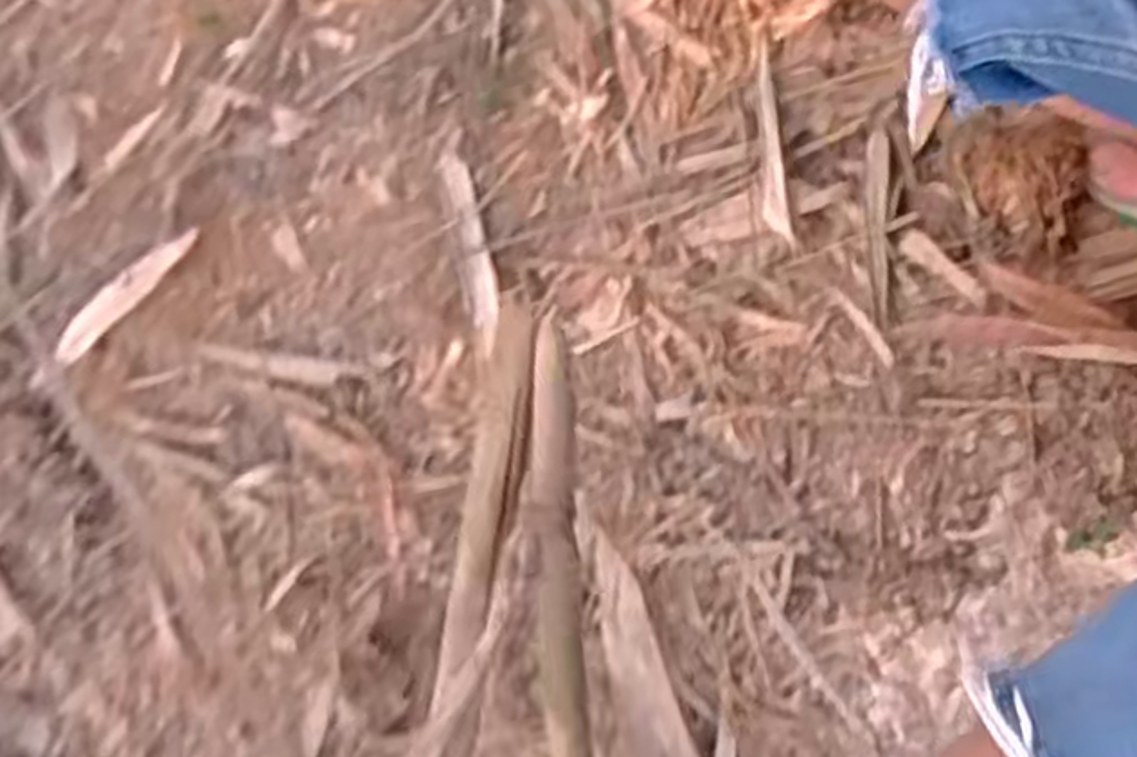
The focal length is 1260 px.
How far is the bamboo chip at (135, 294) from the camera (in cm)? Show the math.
Opposite edges: (53, 360), (197, 228)
Physical span ≈ 15.7 cm
Span in pixels = √((197 − 53)² + (360 − 228)²) = 195 px
Distance from the camera = focal length × physical span ÷ span in pixels = 1260 × 15.7 ÷ 195 = 101.4 cm
